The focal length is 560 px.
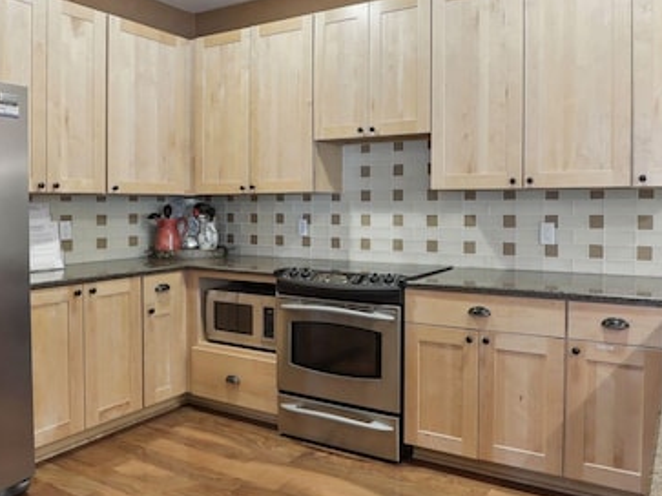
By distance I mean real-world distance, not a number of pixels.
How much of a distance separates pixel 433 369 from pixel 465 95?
1344mm

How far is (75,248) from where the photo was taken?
361cm

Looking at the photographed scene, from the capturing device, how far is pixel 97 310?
10.2 ft

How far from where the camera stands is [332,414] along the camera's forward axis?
295 cm

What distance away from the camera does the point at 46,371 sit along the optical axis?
2.91 meters

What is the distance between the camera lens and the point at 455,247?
3.12 meters

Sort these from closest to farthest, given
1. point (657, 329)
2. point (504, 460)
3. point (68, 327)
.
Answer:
1. point (657, 329)
2. point (504, 460)
3. point (68, 327)

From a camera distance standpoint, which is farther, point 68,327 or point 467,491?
point 68,327

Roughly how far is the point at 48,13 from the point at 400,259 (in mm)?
2308

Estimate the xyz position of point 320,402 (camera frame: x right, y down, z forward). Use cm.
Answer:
(-4, 79, 301)

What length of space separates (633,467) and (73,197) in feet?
10.8

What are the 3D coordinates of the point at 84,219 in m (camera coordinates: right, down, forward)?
(-1.48, -0.19, 3.64)

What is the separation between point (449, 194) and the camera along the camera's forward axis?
3114 millimetres

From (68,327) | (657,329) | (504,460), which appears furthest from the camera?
(68,327)

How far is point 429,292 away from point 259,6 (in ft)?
8.02

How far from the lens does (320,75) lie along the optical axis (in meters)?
3.18

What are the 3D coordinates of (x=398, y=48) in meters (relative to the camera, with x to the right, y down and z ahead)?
(0.37, -1.07, 2.87)

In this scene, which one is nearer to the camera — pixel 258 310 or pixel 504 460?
pixel 504 460

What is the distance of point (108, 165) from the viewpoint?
333 centimetres

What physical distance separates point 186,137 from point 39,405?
1.76 meters

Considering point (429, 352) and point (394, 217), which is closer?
point (429, 352)

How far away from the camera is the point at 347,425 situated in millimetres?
2894

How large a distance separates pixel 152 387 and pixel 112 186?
1.17m
